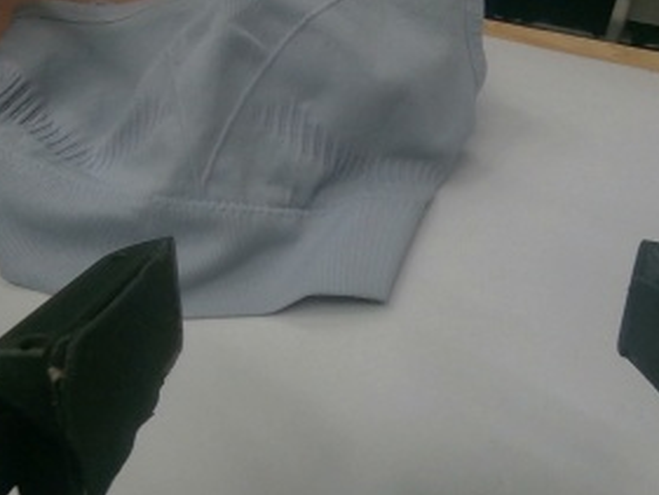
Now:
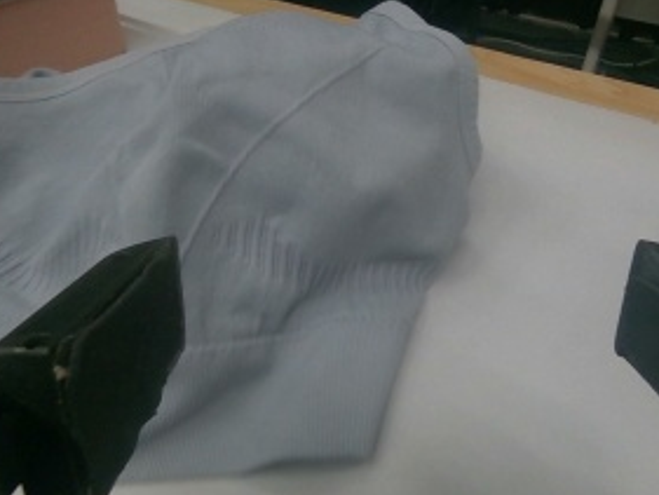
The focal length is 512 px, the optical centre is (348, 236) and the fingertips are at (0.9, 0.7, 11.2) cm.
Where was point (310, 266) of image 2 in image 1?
[335, 147]
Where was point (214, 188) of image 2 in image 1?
[256, 73]
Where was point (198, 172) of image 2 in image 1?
[243, 56]
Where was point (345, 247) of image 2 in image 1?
[366, 134]
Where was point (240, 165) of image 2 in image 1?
[278, 53]
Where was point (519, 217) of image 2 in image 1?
[522, 139]
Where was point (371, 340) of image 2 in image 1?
[387, 220]
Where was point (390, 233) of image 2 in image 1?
[406, 127]
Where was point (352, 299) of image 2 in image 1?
[372, 184]
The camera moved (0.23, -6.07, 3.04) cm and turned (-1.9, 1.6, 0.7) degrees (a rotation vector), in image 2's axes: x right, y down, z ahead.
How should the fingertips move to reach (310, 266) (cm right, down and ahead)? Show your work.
In image 1: (335, 147)
Lens distortion: small
Without the rotation = (335, 147) rotated by (1.9, -1.6, -0.7) degrees = (319, 130)
Parallax in y = 130 − 266 = -136 px
Pixels from centre = 130 − 236 = -106 px
Depth = (focal length × move down − pixels from centre × move ahead) / parallax = (512 × (-6.07) − (-106) × 3.04) / (-136) = (-3107.84 − (-322.24)) / (-136) = -2785.6 / (-136) = 20.5 cm
Right of the camera = (x − centre x) × depth / focal length = (310 − 348) × 20.5 / 512 = -1.5 cm
Down from the camera = (y − centre y) × depth / focal length = (266 − 236) × 20.5 / 512 = 1.2 cm
From the fingertips = (right, down, depth) − fingertips = (-1.5, 1.2, 20.5) − (0.9, 0.7, 11.2) = (-2.4, 0.5, 9.3) cm
Between the fingers? no
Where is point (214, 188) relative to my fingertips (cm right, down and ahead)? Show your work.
In image 1: (256, 73)
Lens distortion: small
Without the rotation = (256, 73) rotated by (1.9, -1.6, -0.7) degrees = (238, 54)
Parallax in y = 54 − 188 = -134 px
Pixels from centre = 54 − 236 = -182 px
Depth = (focal length × move down − pixels from centre × move ahead) / parallax = (512 × (-6.07) − (-182) × 3.04) / (-134) = (-3107.84 − (-553.28)) / (-134) = -2554.56 / (-134) = 19.1 cm
Right of the camera = (x − centre x) × depth / focal length = (214 − 348) × 19.1 / 512 = -5.0 cm
Down from the camera = (y − centre y) × depth / focal length = (188 − 236) × 19.1 / 512 = -1.8 cm
From the fingertips = (right, down, depth) − fingertips = (-5.0, -1.8, 19.1) − (0.9, 0.7, 11.2) = (-5.9, -2.5, 7.9) cm
Between the fingers? no
